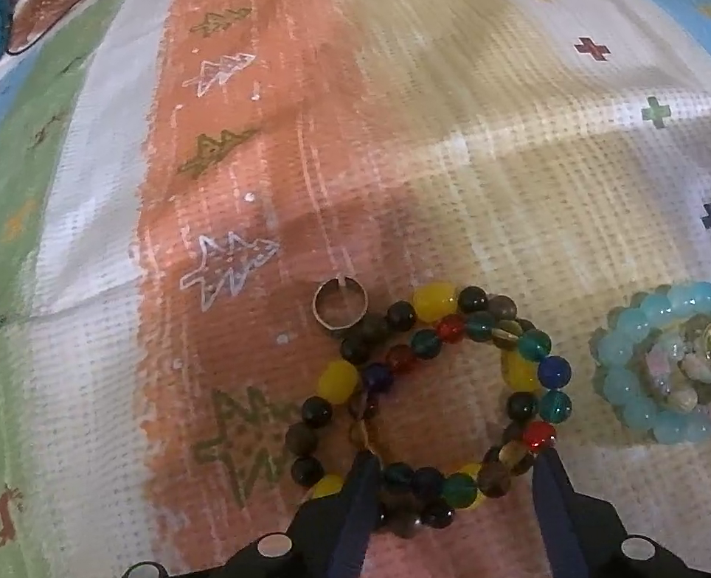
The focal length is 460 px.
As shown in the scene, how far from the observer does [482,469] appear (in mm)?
115

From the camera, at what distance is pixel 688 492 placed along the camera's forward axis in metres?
0.102

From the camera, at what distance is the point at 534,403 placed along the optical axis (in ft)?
0.394

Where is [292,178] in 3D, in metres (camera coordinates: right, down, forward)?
(-0.027, -0.044, 0.179)

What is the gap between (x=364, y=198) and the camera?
0.554 ft

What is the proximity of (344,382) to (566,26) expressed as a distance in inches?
8.54

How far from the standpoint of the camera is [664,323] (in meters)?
0.125

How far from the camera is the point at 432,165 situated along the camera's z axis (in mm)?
169

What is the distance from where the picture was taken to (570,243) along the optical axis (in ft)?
0.475

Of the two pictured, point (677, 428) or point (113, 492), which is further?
point (113, 492)

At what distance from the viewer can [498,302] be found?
0.139 meters

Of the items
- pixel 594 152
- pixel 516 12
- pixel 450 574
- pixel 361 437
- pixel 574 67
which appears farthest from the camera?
pixel 516 12

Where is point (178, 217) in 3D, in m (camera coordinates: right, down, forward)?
(-0.077, -0.032, 0.183)

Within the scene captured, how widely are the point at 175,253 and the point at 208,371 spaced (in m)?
0.054

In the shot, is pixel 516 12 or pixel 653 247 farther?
pixel 516 12

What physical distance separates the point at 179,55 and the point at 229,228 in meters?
0.159

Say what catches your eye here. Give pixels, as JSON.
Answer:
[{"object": "multicoloured bead bracelet", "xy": [440, 396]}, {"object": "small silver ring", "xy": [336, 304]}]

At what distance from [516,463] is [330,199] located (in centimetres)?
11.5
